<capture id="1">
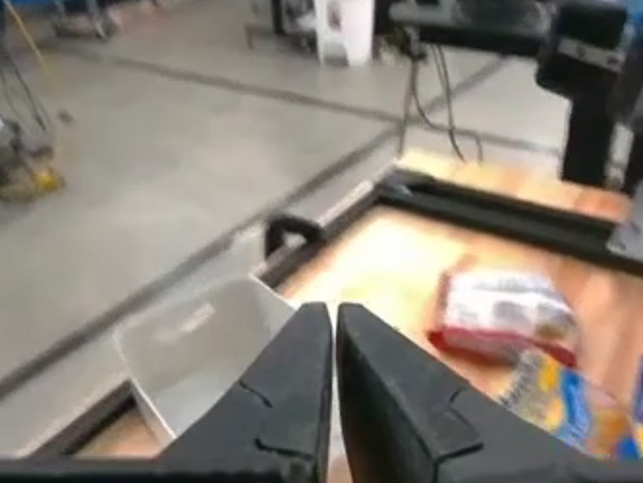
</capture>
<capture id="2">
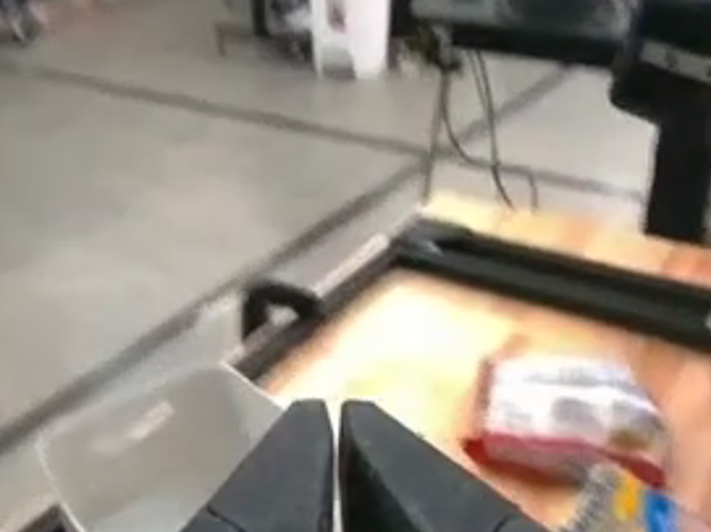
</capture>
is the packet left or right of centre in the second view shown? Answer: Right
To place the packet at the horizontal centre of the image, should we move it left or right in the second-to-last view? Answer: Left
